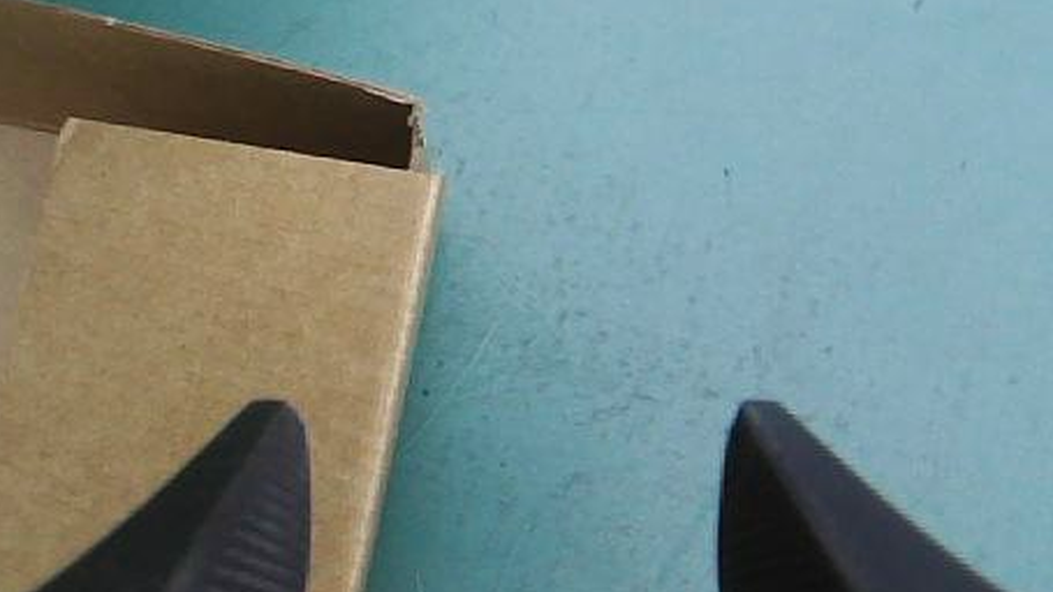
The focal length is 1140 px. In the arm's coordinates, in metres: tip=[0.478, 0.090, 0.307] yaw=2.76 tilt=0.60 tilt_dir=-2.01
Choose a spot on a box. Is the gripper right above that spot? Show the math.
Box: at (172, 225)
Spot straight below the gripper: (464, 469)
Offset right in the image ≈ -0.063 m
Offset up in the image ≈ 0.047 m
Image right, in the arm's axes = (cos(yaw), sin(yaw)) = (cos(2.76), sin(2.76)) = (-0.928, 0.372)
Image up, in the arm's axes = (-sin(yaw), cos(yaw)) = (-0.372, -0.928)
Move = offset right × image right + offset up × image up = -0.063 × (-0.928, 0.372) + 0.047 × (-0.372, -0.928) = (0.041, -0.067) m
Target = tip + move = (0.478, 0.090) + (0.041, -0.067) = (0.519, 0.023) m
Distance to move = √(0.041² + (-0.067)²) = 0.079 m
Lined up (within 0.02 m)? 0.079 ≥ 0.02, so no
